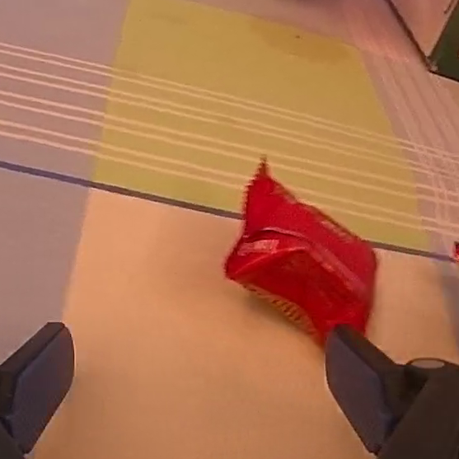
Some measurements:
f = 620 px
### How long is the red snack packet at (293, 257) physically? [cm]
5.2

